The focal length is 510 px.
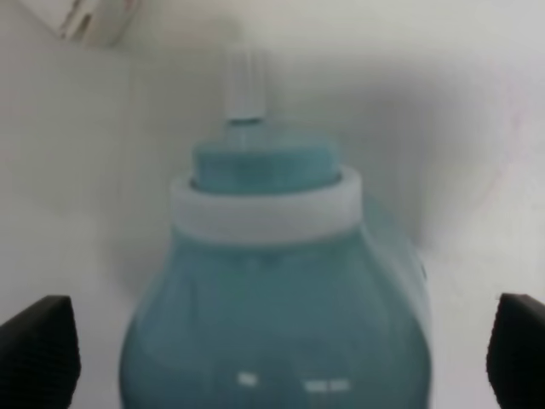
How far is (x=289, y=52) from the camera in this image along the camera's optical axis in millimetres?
139

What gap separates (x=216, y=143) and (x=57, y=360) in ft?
0.232

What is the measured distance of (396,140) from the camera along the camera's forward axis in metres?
0.141

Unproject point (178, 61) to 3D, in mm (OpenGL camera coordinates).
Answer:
(-26, 41, -146)

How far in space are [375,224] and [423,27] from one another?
0.053 metres

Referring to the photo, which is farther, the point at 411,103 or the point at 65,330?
the point at 411,103

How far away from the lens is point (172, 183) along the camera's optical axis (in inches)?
6.11

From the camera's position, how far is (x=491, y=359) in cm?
12.2

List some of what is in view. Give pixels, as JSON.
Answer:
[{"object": "teal barrel", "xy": [278, 314]}]

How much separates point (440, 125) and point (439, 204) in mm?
22

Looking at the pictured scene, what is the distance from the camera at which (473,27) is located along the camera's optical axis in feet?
0.429

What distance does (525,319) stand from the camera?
107mm

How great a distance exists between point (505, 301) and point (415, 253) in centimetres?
3.6

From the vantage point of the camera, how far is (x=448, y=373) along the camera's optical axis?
0.527ft

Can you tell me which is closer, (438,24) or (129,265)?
(438,24)

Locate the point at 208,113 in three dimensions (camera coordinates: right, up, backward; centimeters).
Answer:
(-1.8, 2.7, -14.9)

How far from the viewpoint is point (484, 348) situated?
15.6cm

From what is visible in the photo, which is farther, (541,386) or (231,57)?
(231,57)
